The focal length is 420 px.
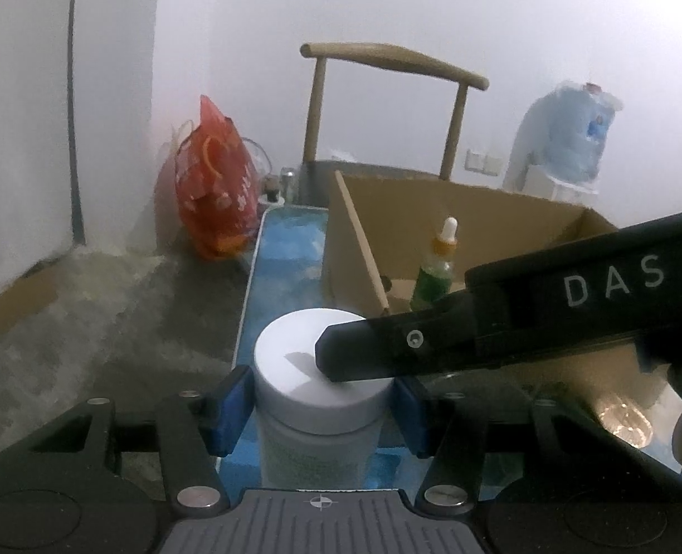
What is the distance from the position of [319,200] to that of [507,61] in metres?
1.251

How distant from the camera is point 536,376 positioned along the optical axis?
23.8 centimetres

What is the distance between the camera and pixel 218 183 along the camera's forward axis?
3.537 ft

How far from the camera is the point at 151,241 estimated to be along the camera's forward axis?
1.225 metres

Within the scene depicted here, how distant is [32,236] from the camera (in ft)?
3.160

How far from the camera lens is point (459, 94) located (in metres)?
0.904

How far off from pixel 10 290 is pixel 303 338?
1087 mm

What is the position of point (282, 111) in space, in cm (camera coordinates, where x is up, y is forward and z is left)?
(67.0, 158.6, 23.1)

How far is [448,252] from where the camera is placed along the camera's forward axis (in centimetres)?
35.1

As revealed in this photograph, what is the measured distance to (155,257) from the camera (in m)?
1.243

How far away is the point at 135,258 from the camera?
1223 mm

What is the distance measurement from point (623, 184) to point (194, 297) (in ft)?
6.413

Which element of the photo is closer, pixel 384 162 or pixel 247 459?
pixel 247 459

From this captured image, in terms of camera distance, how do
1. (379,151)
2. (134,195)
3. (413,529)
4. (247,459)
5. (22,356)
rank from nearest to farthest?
(413,529) → (247,459) → (22,356) → (134,195) → (379,151)

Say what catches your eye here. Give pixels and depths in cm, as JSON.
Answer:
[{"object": "white jar", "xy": [322, 390], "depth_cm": 12.0}]

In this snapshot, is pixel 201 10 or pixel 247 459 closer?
pixel 247 459

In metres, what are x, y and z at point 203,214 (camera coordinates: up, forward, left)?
(0.177, 1.121, 0.385)

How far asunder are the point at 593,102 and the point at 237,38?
1420mm
